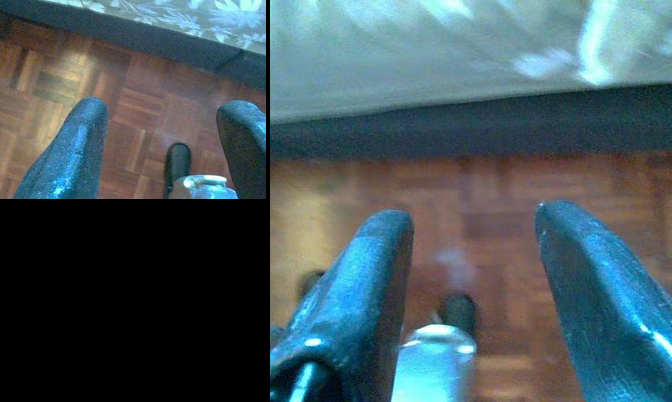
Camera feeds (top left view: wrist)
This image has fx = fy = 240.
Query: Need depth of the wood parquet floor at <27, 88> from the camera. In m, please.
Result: Measured from the camera, the wood parquet floor at <27, 88> is 0.697 m away.
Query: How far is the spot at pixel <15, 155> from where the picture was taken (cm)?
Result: The spot at pixel <15, 155> lies at roughly 69.0 cm from the camera.
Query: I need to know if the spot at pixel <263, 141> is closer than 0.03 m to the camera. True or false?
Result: False.
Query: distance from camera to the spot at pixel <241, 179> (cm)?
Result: In camera coordinates, the spot at pixel <241, 179> has a depth of 8.0 cm.
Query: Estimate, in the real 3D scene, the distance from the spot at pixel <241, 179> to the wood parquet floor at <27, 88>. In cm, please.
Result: The 3D distance between the spot at pixel <241, 179> and the wood parquet floor at <27, 88> comes to 70.9 cm.
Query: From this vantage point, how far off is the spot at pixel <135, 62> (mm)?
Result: The range from the camera to the spot at pixel <135, 62> is 691 mm.
